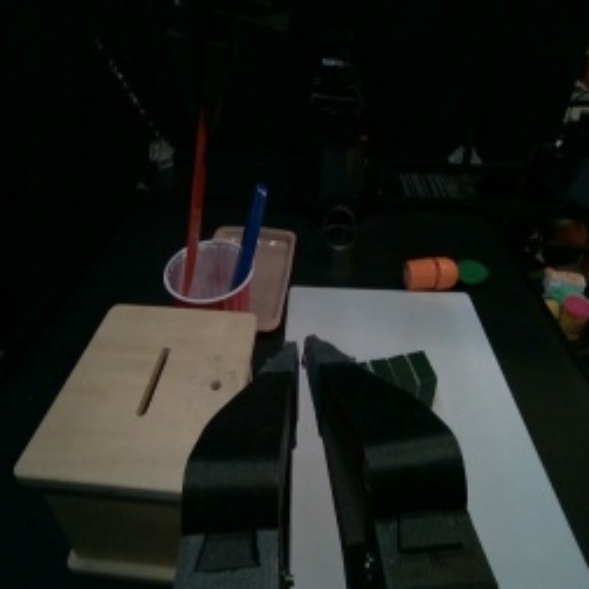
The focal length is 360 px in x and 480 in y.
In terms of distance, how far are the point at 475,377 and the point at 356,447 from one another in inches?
18.34

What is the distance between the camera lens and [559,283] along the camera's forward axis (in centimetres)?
91.5

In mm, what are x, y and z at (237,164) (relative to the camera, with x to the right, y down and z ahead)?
(-158, -268, 995)

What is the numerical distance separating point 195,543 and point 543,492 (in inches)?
16.75

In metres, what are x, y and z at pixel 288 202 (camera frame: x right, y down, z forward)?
(-0.014, -0.164, 0.855)

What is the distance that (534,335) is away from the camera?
1.739ft

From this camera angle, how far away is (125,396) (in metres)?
0.30

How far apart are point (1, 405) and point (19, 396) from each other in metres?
0.02

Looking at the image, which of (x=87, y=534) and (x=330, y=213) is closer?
(x=87, y=534)

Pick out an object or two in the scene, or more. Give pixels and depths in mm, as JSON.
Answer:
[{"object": "smooth pale wooden box", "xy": [141, 417], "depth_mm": 285}]

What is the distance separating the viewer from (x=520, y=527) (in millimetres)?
346

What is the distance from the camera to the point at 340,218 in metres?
0.76

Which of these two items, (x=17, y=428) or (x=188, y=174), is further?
(x=188, y=174)

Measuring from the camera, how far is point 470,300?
0.59 meters

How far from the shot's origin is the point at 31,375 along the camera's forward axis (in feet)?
1.63

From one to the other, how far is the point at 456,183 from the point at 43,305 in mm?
912

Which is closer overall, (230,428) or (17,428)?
(230,428)

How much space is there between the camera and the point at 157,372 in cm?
32.0
